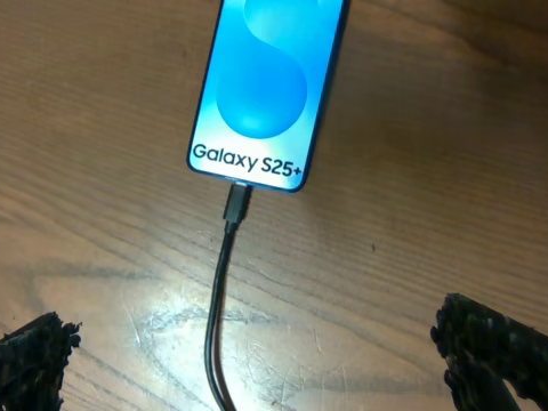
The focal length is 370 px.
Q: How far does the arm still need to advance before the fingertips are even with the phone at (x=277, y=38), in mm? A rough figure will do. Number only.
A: 172
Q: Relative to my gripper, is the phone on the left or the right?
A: right
